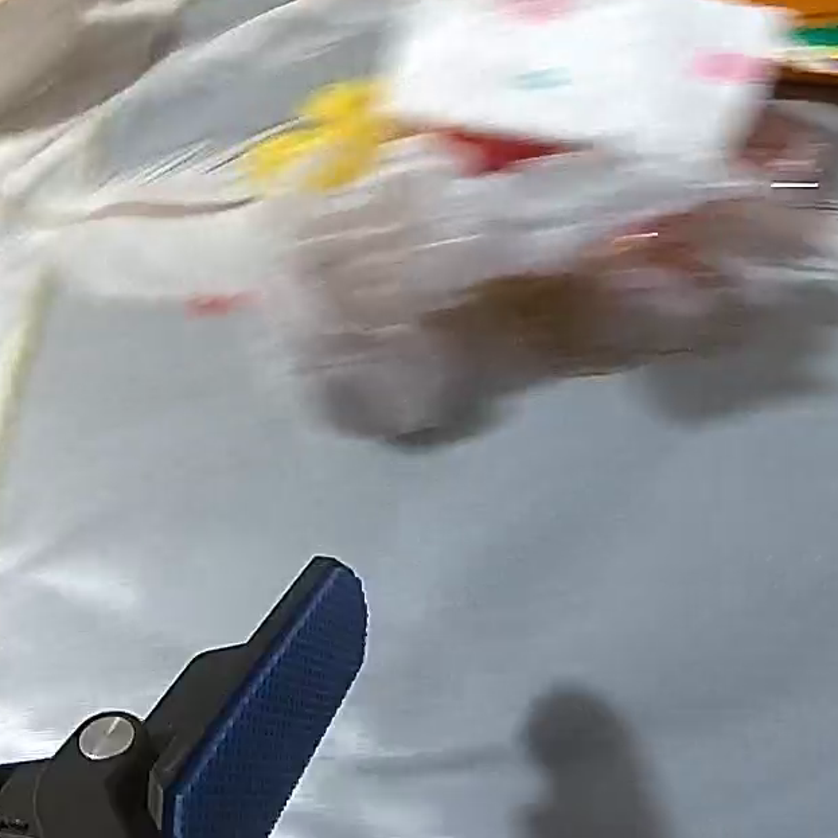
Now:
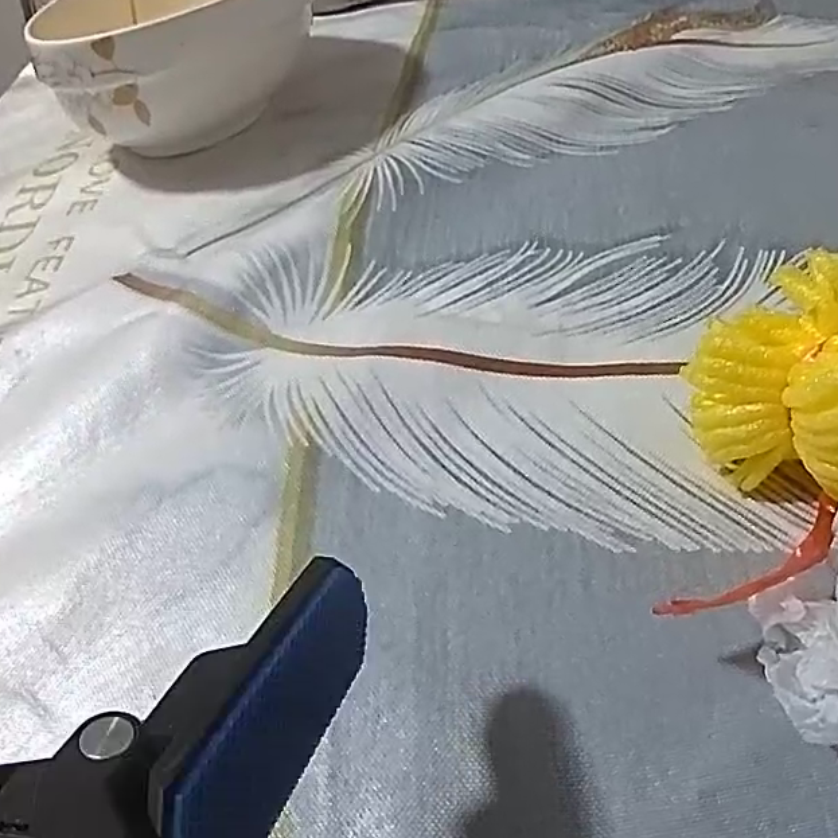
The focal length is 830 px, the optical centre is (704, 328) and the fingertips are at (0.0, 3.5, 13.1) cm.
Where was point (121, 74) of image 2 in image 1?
out of view
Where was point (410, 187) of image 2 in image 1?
[142, 112]
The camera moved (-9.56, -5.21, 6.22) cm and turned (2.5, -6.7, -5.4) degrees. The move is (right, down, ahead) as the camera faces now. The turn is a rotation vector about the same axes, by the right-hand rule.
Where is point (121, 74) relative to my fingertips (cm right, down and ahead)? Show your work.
Match in image 1: out of view, so can't triangulate
Depth by eye ≈ 20.2 cm
Right of the camera ≈ -18.1 cm
Down from the camera ≈ -7.9 cm
From the fingertips = (right, down, depth) − fingertips = (-18.1, -7.9, 20.2) − (0.0, 3.5, 13.1) = (-18.1, -11.4, 7.1) cm
Between the fingers? no
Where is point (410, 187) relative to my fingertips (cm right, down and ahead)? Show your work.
Match in image 1: (142, 112)
Lens distortion: too large to triangulate
Depth by eye ≈ 23.3 cm
Right of the camera ≈ -8.7 cm
Down from the camera ≈ -4.2 cm
From the fingertips = (right, down, depth) − fingertips = (-8.7, -4.2, 23.3) − (0.0, 3.5, 13.1) = (-8.7, -7.7, 10.2) cm
Between the fingers? no
